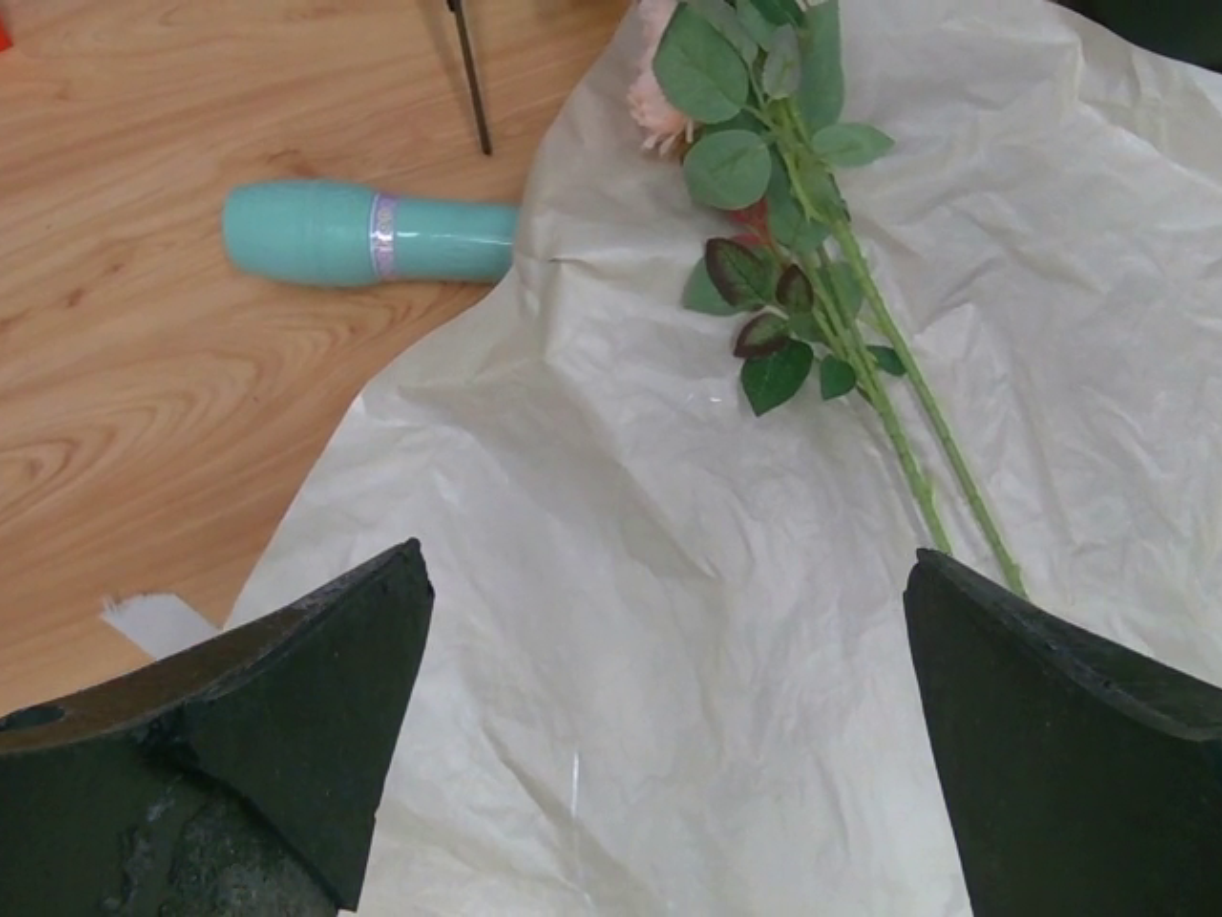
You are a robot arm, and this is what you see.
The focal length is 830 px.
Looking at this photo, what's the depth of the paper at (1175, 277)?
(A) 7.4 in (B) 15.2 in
(B) 15.2 in

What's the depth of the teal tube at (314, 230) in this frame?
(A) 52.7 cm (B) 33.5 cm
(B) 33.5 cm

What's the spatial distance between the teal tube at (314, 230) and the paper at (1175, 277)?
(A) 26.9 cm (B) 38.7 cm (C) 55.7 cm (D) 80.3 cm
(B) 38.7 cm

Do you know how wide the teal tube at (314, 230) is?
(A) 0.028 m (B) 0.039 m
(B) 0.039 m

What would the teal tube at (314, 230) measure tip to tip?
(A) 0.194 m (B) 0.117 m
(B) 0.117 m

